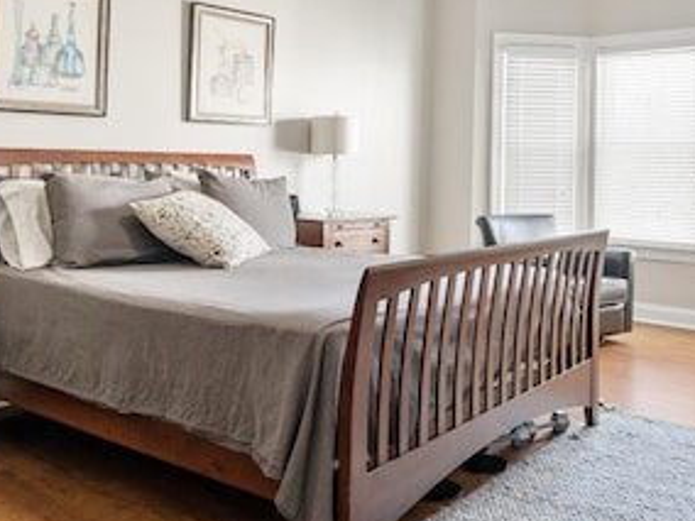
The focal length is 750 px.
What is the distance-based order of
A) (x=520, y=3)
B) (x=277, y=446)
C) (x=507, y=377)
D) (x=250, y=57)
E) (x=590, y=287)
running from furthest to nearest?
(x=520, y=3)
(x=250, y=57)
(x=590, y=287)
(x=507, y=377)
(x=277, y=446)

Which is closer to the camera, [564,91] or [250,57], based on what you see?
[250,57]

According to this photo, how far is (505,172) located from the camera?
5626 millimetres

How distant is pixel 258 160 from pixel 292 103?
45cm

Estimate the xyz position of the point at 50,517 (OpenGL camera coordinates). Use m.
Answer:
(-0.95, -0.82, -2.80)

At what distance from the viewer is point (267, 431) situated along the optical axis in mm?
2268

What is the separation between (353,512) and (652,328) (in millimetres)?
3675

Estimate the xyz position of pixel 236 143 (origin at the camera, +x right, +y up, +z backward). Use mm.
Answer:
(-636, 710, -4532)

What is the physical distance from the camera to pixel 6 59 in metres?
3.59

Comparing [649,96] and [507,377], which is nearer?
[507,377]

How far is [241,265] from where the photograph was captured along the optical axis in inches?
135

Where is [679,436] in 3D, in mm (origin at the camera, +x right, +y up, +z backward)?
(1422, -753, -3126)

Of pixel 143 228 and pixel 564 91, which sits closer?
pixel 143 228

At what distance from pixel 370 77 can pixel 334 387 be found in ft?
11.5

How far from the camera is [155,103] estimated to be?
13.6 feet

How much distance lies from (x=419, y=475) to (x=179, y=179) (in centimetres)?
218

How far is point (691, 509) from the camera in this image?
8.23 feet

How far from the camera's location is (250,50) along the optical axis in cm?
446

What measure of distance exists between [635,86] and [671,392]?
252cm

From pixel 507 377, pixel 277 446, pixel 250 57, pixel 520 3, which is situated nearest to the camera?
pixel 277 446

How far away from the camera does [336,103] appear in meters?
5.04

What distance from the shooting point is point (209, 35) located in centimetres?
427

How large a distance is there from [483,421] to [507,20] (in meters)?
3.72
